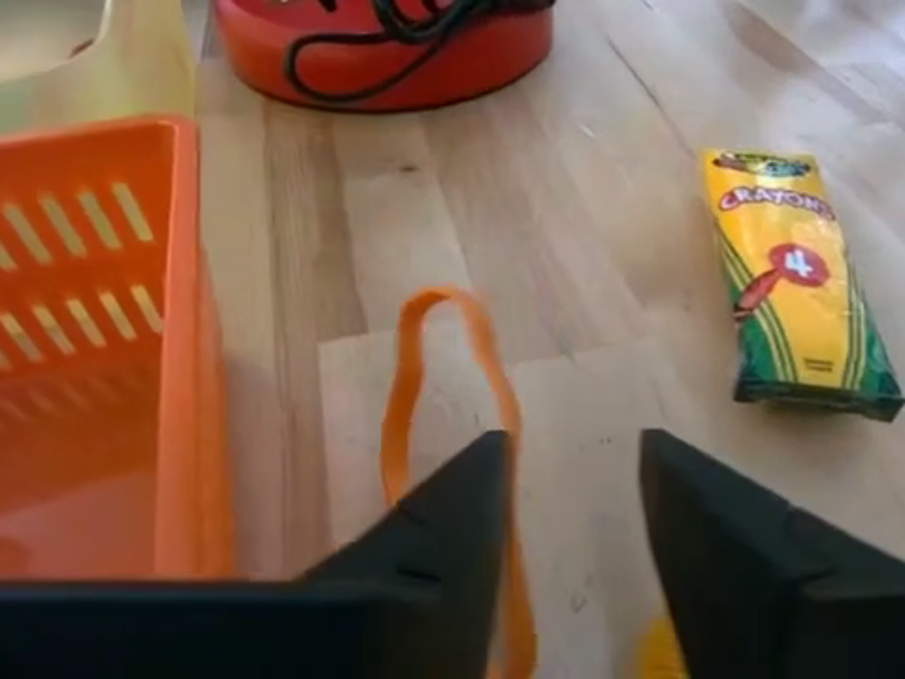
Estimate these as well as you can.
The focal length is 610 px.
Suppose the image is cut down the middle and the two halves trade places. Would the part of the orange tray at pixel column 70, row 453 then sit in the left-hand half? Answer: No.
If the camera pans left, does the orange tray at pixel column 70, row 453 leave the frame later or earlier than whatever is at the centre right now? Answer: Later.
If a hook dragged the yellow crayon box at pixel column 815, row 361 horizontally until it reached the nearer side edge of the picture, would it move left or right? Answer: Right.
